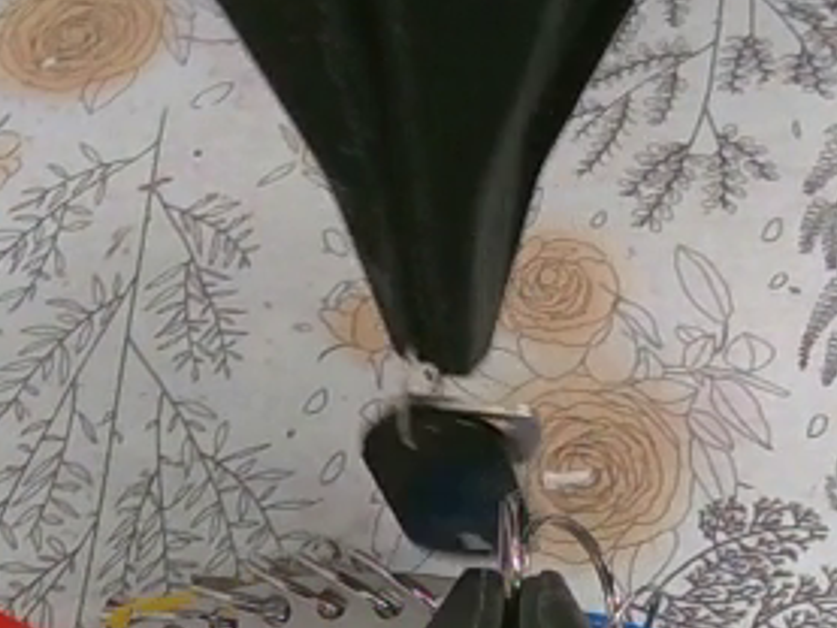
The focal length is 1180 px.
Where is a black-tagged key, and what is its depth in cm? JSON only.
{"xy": [445, 460], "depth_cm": 16.7}
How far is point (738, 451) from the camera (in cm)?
22.4
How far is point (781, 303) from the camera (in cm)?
23.9
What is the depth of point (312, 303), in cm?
24.4
